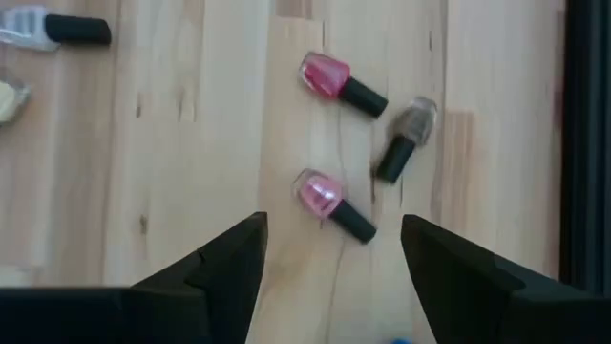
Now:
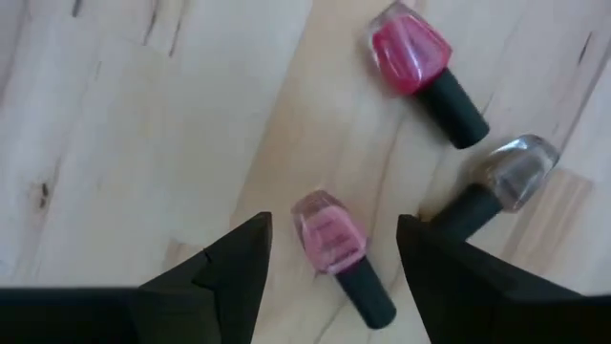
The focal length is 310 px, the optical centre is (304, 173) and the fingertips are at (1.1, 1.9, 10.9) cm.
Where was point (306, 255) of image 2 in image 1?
[306, 210]
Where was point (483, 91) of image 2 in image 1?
[381, 78]
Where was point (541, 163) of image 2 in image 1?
[429, 112]
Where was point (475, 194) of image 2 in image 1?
[398, 142]
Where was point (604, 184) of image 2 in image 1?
[479, 112]
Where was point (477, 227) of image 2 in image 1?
[404, 163]
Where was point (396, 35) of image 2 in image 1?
[315, 69]
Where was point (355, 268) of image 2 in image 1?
[340, 208]
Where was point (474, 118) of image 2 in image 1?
[377, 98]
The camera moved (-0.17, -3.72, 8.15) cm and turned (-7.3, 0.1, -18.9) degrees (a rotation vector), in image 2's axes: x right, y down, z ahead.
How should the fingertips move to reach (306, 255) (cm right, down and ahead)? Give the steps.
In image 1: (306, 210)
Lens distortion: small
Corrected for the turn = (306, 210) rotated by (7.3, -0.1, 18.9) degrees = (300, 170)
Parallax in y = 170 - 255 = -85 px
Pixels from centre = 170 - 173 = -3 px
Depth = (focal length · move down - pixels from centre · move ahead) / parallax = (310 · (-3.72) - (-3) · 8.15) / (-85) = (-1153.2 - (-24.45)) / (-85) = -1128.75 / (-85) = 13.3 cm
Right of the camera = (x - centre x) · depth / focal length = (306 - 304) · 13.3 / 310 = 0.1 cm
Down from the camera = (y - centre y) · depth / focal length = (255 - 173) · 13.3 / 310 = 3.5 cm
From the fingertips = (right, down, depth) - fingertips = (0.1, 3.5, 13.3) - (1.1, 1.9, 10.9) = (-1.0, 1.6, 2.4) cm
Between the fingers? no
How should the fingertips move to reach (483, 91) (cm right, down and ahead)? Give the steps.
In image 1: (381, 78)
Lens distortion: small
Corrected for the turn = (381, 78) rotated by (7.3, -0.1, 18.9) degrees = (418, 66)
Parallax in x = 418 - 483 = -65 px
Pixels from centre = 418 - 304 = 114 px
Depth = (focal length · move right - pixels from centre · move ahead) / parallax = (310 · (-0.17) - 114 · 8.15) / (-65) = (-52.7 - 929.1) / (-65) = -981.8 / (-65) = 15.1 cm
Right of the camera = (x - centre x) · depth / focal length = (483 - 304) · 15.1 / 310 = 8.7 cm
Down from the camera = (y - centre y) · depth / focal length = (91 - 173) · 15.1 / 310 = -4.0 cm
From the fingertips = (right, down, depth) - fingertips = (8.7, -4.0, 15.1) - (1.1, 1.9, 10.9) = (7.6, -5.9, 4.2) cm
Between the fingers? no
